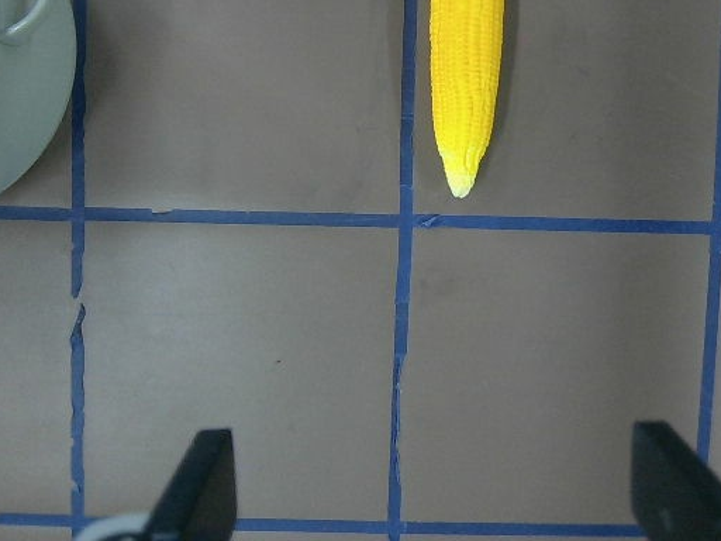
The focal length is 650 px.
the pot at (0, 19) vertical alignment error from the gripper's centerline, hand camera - Up 5 inches.
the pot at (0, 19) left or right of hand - Left.
